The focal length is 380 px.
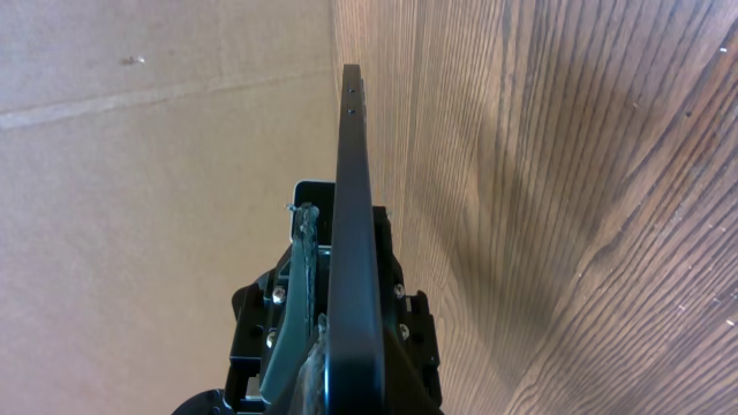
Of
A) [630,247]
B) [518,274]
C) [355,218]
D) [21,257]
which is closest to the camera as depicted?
[355,218]

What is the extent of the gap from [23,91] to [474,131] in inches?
16.22

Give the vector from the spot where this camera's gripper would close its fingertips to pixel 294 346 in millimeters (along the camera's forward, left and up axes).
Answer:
(54, 28, -21)

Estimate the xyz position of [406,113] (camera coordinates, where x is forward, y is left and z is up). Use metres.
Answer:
(0.404, -0.044, 0.100)

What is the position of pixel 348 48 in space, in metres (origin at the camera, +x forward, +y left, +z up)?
(0.453, 0.020, 0.191)

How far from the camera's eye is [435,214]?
42.5cm

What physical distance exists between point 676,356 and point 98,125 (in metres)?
0.541

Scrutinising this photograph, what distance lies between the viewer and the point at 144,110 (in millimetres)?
403

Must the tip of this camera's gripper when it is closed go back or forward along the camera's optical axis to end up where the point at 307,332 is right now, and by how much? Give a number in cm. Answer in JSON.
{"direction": "forward", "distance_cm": 5.2}

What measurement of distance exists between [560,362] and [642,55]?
0.265 m

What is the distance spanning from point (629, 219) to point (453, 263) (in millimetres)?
206

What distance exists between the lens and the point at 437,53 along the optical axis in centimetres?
33.5

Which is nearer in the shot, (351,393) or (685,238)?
(351,393)

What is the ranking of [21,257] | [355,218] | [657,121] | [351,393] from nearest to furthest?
1. [351,393]
2. [355,218]
3. [657,121]
4. [21,257]

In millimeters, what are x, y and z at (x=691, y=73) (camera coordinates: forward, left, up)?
(194, -170, 70)

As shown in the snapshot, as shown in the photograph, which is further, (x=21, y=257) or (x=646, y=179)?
(x=21, y=257)

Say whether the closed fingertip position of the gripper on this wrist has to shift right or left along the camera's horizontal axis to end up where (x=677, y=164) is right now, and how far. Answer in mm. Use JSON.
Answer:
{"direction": "right", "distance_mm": 179}

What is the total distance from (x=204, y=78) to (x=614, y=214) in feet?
1.373

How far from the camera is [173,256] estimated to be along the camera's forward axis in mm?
516

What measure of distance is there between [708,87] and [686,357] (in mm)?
176

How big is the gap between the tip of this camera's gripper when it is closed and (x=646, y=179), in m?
0.226

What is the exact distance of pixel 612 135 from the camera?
0.775 ft

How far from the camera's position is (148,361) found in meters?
0.590

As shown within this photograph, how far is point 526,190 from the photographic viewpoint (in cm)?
30.8

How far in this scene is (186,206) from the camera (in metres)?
0.489

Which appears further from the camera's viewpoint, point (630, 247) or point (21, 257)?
point (21, 257)

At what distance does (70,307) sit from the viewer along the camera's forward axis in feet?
1.547
